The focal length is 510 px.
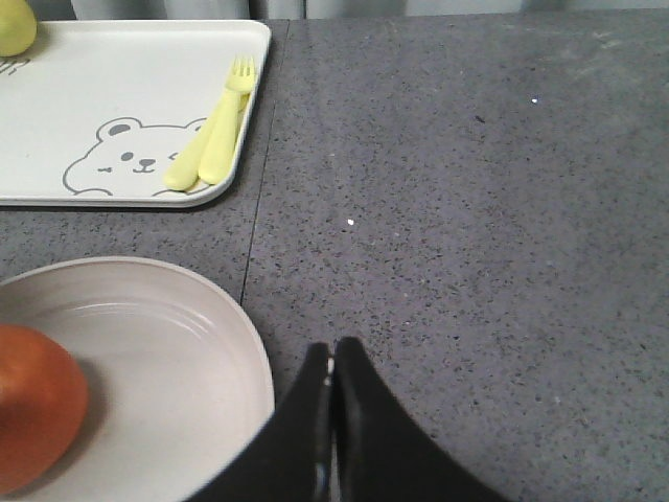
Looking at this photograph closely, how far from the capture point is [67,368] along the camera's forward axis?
9.21 inches

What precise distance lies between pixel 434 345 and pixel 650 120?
284 mm

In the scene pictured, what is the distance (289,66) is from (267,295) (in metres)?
0.271

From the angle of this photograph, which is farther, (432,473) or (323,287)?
(323,287)

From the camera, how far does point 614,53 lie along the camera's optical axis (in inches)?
19.29

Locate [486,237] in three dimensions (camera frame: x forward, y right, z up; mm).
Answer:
(331, 100, 1)

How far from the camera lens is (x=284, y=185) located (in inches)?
14.66

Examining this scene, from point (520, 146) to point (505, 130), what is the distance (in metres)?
0.023

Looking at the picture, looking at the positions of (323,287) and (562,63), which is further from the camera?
(562,63)

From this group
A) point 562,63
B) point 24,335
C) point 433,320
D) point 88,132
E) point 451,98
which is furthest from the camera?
point 562,63

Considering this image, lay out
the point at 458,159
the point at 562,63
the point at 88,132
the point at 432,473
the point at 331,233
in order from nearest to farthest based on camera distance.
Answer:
1. the point at 432,473
2. the point at 331,233
3. the point at 458,159
4. the point at 88,132
5. the point at 562,63

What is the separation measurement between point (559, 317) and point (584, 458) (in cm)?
7.8

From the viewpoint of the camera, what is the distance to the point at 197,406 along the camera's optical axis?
256 millimetres

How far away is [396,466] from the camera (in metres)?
0.067

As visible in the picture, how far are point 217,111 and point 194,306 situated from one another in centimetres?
19.8

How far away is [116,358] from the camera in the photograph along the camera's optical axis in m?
0.280

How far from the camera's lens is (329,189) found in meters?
0.369

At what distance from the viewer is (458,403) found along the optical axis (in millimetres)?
256

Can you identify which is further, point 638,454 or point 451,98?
point 451,98

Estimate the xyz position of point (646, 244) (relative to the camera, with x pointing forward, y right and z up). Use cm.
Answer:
(32.4, 19.7, -0.3)

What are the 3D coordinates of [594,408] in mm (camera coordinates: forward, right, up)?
(252, 128, -82)

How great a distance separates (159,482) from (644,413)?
0.753 ft

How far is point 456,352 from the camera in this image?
0.275m
